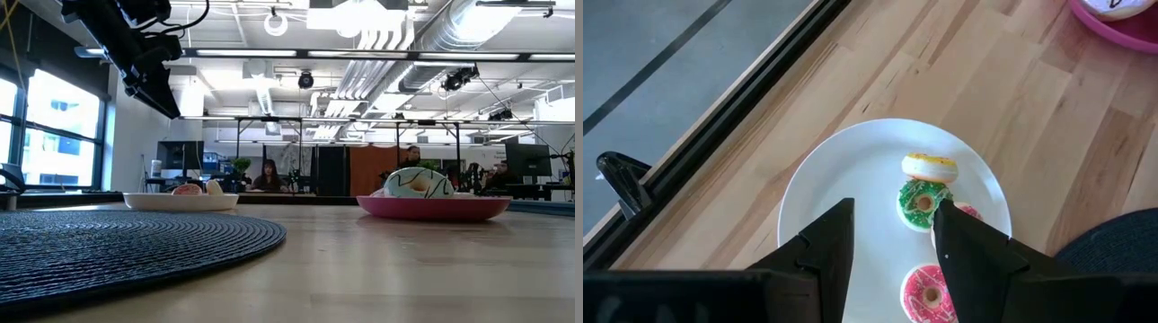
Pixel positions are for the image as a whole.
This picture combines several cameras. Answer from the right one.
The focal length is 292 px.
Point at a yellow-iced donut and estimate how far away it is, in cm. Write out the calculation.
Position in the image: (929, 166)
Edges: (900, 163), (957, 172)
Size in the image = √((957 - 900)² + (172 - 163)²) = 58 px
True size ≈ 5.2 cm
Depth = focal length × true size / size in the image = 292 × 5.2 / 58 = 26.2 cm
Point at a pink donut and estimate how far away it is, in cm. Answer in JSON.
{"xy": [929, 292], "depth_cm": 23.7}
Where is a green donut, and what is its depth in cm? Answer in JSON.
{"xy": [922, 202], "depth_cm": 26.7}
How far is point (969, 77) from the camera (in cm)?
32.7
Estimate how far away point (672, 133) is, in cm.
146.1
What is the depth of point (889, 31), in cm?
36.1
